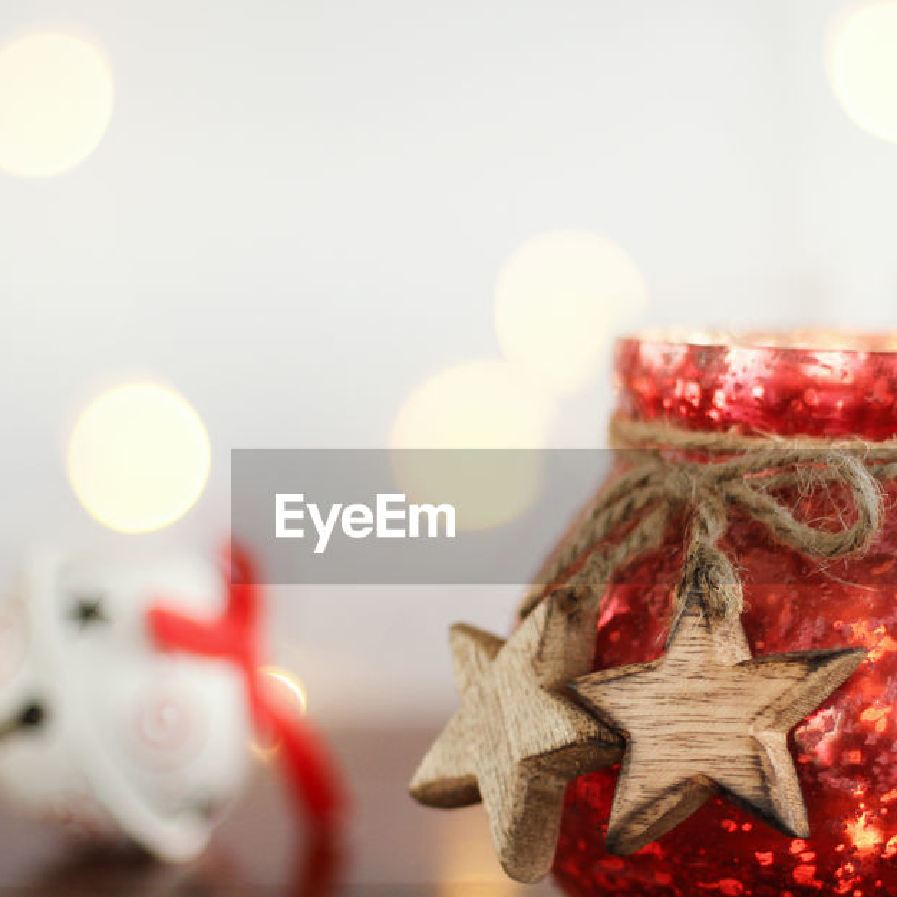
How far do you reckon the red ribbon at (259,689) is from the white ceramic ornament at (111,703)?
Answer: Approximately 3.2 cm
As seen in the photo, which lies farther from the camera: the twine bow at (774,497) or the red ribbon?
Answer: The red ribbon
